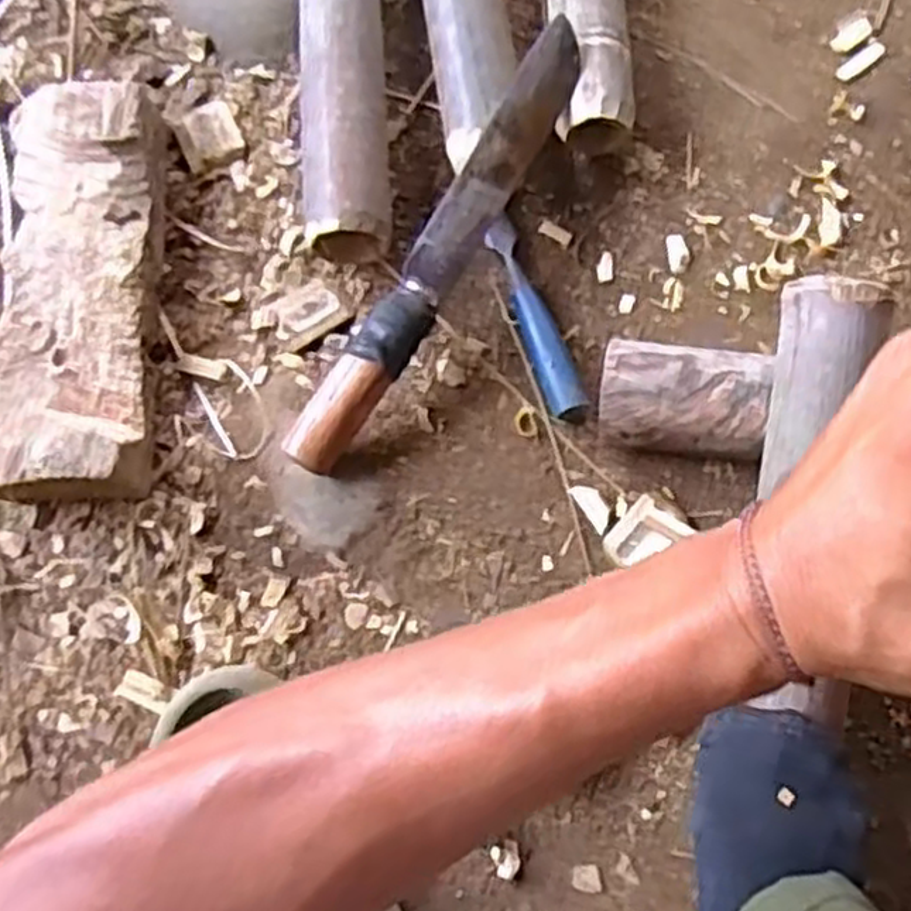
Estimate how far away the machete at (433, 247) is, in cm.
67.2
